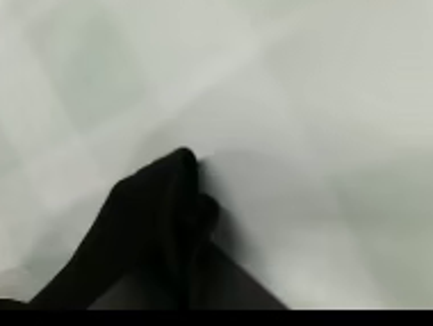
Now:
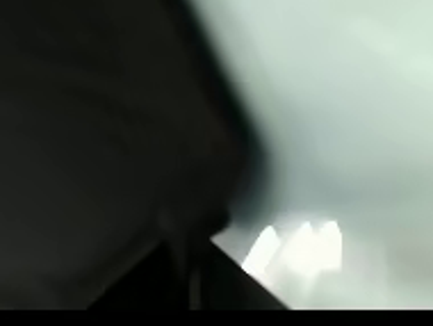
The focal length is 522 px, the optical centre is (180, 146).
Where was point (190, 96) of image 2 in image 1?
out of view
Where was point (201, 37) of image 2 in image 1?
out of view
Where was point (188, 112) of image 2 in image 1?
out of view
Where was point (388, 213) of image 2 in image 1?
out of view
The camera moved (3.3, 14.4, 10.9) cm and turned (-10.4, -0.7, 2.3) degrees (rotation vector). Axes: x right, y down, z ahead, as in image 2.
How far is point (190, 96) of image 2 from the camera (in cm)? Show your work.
Same point in image 1: out of view, so can't triangulate
Estimated depth ≈ 15.7 cm
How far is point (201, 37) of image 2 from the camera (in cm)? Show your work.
Same point in image 1: out of view, so can't triangulate
Estimated depth ≈ 14.3 cm
